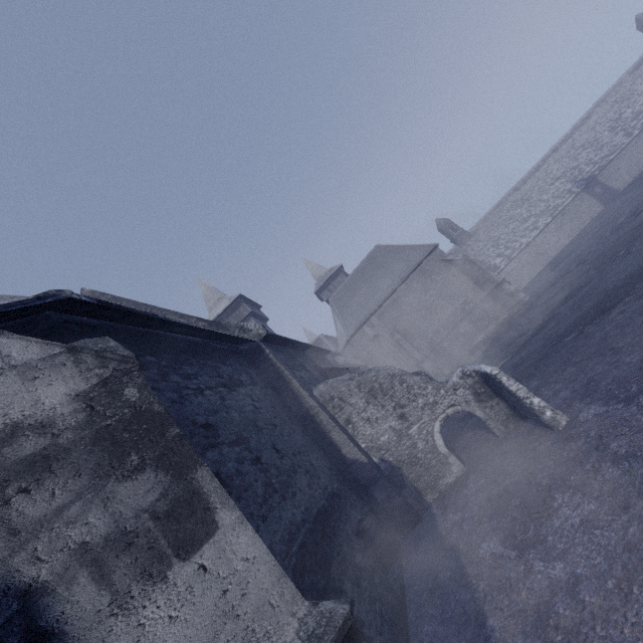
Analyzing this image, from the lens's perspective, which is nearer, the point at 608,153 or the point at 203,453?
the point at 203,453

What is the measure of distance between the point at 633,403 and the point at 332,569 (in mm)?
5905

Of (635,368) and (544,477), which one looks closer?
(544,477)

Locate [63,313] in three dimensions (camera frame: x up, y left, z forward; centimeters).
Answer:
(12, 400, 500)

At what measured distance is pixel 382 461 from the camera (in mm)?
9617

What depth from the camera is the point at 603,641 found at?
3199 mm

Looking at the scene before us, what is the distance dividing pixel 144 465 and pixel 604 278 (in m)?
16.8

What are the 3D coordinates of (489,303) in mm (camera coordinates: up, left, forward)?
(1279, -12244, 23391)

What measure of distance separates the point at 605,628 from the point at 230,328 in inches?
390

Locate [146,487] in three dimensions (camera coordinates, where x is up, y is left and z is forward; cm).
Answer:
(-120, 126, 231)

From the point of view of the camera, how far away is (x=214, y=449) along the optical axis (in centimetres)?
523

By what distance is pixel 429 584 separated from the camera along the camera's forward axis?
618 centimetres

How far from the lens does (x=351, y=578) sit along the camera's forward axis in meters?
5.40

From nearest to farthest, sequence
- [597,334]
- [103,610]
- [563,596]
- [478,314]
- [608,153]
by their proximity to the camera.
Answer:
[103,610]
[563,596]
[597,334]
[478,314]
[608,153]

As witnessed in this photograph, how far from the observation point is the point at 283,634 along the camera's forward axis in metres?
2.10

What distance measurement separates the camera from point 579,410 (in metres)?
6.84

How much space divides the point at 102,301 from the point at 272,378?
586 centimetres

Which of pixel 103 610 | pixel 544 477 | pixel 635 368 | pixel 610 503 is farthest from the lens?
pixel 635 368

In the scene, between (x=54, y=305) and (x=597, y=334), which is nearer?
(x=54, y=305)

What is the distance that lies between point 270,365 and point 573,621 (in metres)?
8.21

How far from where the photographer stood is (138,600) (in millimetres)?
1933

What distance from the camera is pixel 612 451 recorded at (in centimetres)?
513

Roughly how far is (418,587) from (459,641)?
1958 mm
